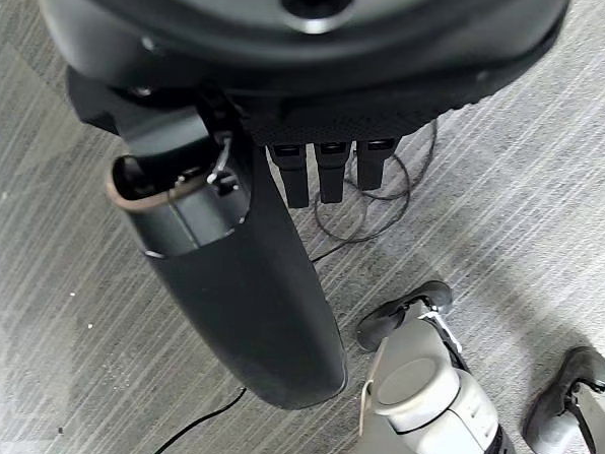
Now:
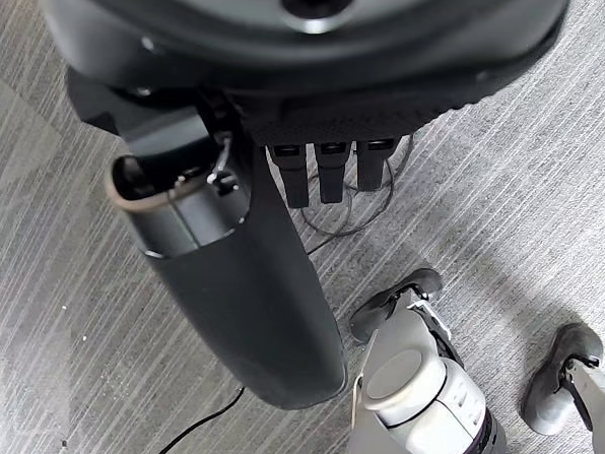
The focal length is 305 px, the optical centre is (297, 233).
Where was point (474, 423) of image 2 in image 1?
[486, 435]
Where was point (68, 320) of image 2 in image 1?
[75, 307]
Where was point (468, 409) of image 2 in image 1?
[480, 421]
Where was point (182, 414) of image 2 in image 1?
[180, 410]
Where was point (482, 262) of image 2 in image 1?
[494, 279]
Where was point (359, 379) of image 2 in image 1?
[369, 385]
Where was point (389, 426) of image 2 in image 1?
[399, 431]
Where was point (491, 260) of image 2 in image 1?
[504, 277]
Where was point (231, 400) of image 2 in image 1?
[232, 399]
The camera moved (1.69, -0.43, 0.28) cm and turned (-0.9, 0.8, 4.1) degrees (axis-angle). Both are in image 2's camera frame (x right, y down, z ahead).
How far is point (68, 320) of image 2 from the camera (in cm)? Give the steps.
Match in image 1: (75, 307)
Lens distortion: small
Without the rotation = (75, 307) rotated by (0.9, -0.8, -4.1) degrees = (75, 319)
Parallax in x = 75 − 68 = 7 px, too small to triangulate
Depth by eye ≈ 79.3 cm
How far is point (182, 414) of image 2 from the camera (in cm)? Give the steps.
Match in image 1: (180, 410)
Lens distortion: small
Without the rotation = (180, 410) rotated by (0.9, -0.8, -4.1) degrees = (189, 413)
Parallax in x = 189 − 182 = 7 px, too small to triangulate
Depth by eye ≈ 72.6 cm
